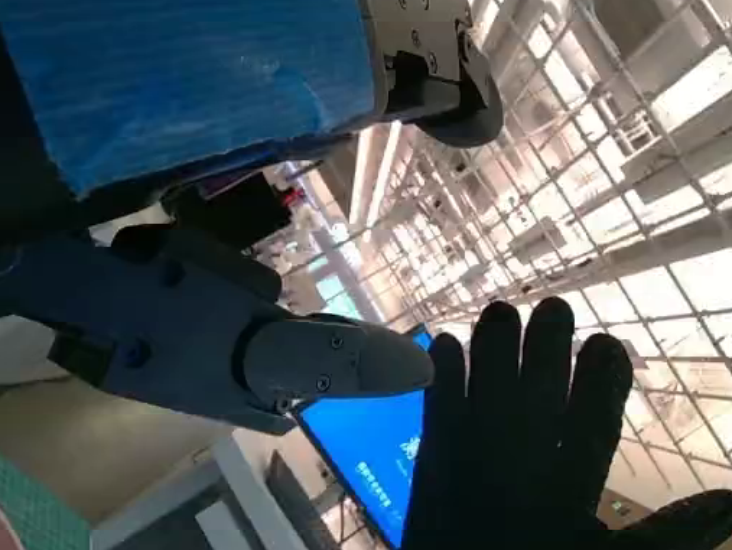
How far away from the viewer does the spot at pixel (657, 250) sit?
Somewhere near 3.34 m.
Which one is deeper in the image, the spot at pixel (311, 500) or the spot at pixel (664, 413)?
The spot at pixel (664, 413) is further.
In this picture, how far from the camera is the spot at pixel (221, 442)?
Its depth is about 1.04 m.
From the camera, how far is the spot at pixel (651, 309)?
Looks like 3.84 m.
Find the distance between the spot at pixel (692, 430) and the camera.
It's roughly 3.99 m from the lens.
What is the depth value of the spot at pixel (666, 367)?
3.91 m from the camera.
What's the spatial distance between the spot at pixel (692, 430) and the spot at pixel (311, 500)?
About 3.75 m.
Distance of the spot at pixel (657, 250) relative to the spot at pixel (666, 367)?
approx 1.05 m
